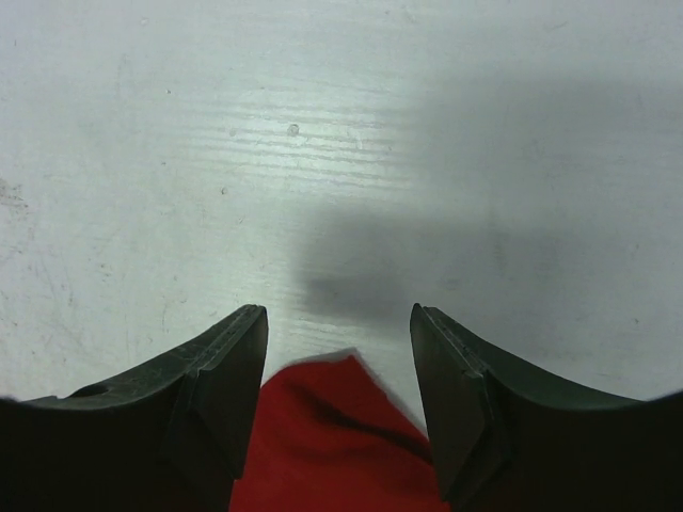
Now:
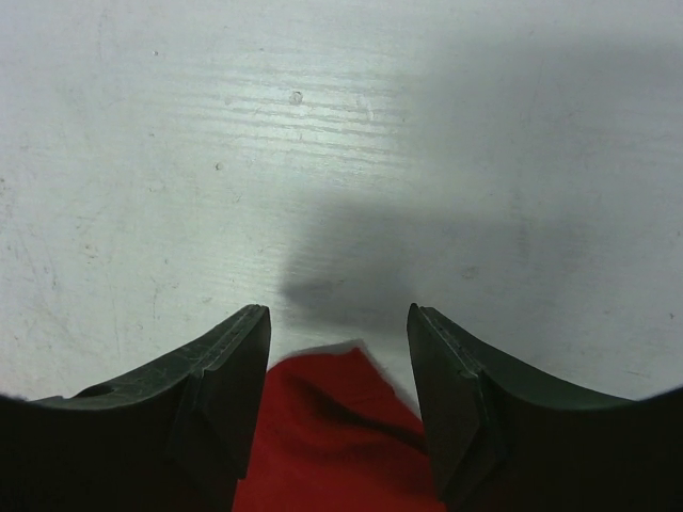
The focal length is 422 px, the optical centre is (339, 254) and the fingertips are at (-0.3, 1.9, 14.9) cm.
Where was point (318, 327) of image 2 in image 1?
[314, 337]
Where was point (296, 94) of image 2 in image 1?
[293, 126]
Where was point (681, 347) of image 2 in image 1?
[647, 350]
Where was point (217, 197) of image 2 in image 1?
[222, 219]
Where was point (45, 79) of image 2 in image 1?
[68, 115]
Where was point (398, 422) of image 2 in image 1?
[392, 427]
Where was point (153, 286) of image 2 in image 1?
[162, 301]
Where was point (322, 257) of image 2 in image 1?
[318, 272]
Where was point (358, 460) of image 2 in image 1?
[354, 463]
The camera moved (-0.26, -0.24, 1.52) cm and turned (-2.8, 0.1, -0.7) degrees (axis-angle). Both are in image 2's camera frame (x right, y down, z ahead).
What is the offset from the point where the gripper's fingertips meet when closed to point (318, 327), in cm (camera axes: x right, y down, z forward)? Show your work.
Match in image 1: (314, 337)
Lens distortion: small
Without the rotation = (314, 337) rotated by (2.8, -0.1, 0.7) degrees = (313, 315)
Disparity in y = 315 - 327 = -12 px
Pixels from centre = 315 - 254 = 61 px
Depth = (focal length × move down - pixels from centre × move ahead) / disparity = (422 × (-0.24) - 61 × 1.52) / (-12) = (-101.28 - 92.72) / (-12) = -194 / (-12) = 16.2 cm
Right of the camera = (x - centre x) × depth / focal length = (318 - 339) × 16.2 / 422 = -0.8 cm
Down from the camera = (y - centre y) × depth / focal length = (327 - 254) × 16.2 / 422 = 2.8 cm
From the fingertips = (right, down, depth) - fingertips = (-0.8, 2.8, 16.2) - (-0.3, 1.9, 14.9) = (-0.5, 0.9, 1.3) cm
Between the fingers? maybe
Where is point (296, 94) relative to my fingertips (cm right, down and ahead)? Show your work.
Match in image 1: (293, 126)
Lens distortion: small
Without the rotation = (293, 126) rotated by (2.8, -0.1, 0.7) degrees = (293, 103)
Disparity in y = 103 - 94 = 9 px, too small to triangulate
Estimated depth ≈ 14.3 cm
Right of the camera = (x - centre x) × depth / focal length = (296 - 339) × 14.3 / 422 = -1.5 cm
Down from the camera = (y - centre y) × depth / focal length = (94 - 254) × 14.3 / 422 = -5.4 cm
From the fingertips = (right, down, depth) - fingertips = (-1.5, -5.4, 14.3) - (-0.3, 1.9, 14.9) = (-1.2, -7.3, -0.6) cm
Between the fingers? no
